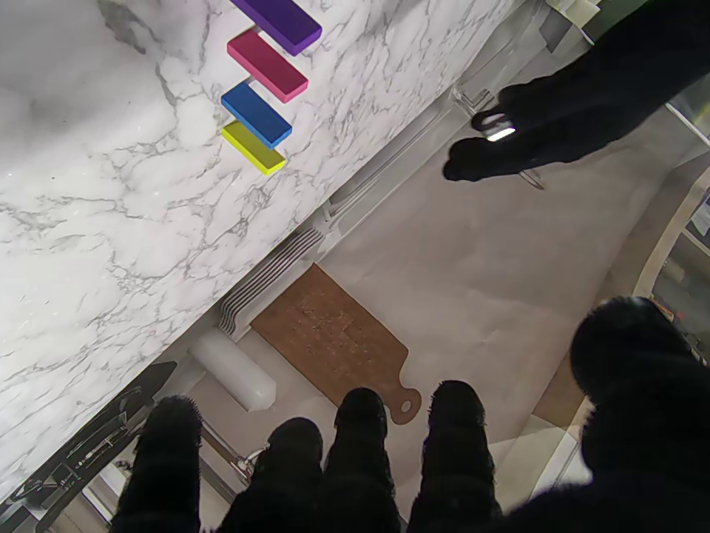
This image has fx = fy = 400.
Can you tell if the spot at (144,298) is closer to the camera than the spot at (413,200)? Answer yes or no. yes
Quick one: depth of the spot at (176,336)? Depth: 23.4 in.
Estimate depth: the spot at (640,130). It's roughly 42.1 in from the lens.
